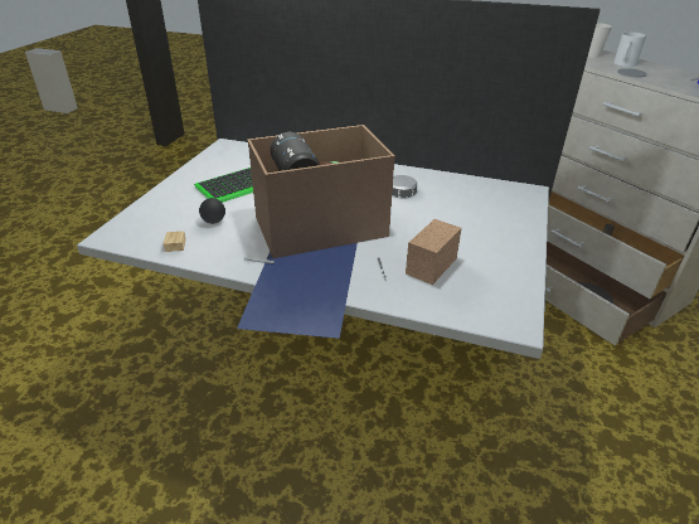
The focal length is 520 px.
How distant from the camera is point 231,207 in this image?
4.716 feet

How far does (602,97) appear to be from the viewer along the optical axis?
1911 mm

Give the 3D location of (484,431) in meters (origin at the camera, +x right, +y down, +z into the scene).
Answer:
(0.422, 0.531, 1.647)

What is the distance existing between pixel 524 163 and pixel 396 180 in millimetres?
385

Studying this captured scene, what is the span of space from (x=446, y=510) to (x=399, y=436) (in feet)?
0.855

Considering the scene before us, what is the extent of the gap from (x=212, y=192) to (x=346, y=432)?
33.00 inches

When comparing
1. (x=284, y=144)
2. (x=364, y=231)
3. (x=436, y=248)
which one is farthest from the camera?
(x=364, y=231)

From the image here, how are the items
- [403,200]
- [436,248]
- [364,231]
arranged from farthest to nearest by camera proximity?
[403,200]
[364,231]
[436,248]

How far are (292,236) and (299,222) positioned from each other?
38 mm

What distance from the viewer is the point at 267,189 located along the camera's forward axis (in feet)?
3.722

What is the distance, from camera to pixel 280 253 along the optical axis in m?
1.241

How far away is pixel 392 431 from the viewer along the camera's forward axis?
5.386 feet

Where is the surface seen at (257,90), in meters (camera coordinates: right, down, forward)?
(-0.295, -0.551, 1.676)

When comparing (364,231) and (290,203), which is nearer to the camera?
(290,203)

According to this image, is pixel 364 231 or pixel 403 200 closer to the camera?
pixel 364 231

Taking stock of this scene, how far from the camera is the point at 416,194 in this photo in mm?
1510

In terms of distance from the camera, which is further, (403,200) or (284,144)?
(403,200)

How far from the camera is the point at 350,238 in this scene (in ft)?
4.224

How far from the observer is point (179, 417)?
1671 millimetres

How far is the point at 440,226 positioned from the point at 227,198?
612 mm

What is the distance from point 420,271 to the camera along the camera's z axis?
1.170 metres

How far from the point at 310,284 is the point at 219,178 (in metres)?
0.562

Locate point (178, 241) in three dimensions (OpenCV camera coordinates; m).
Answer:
(-0.412, -0.050, 1.255)
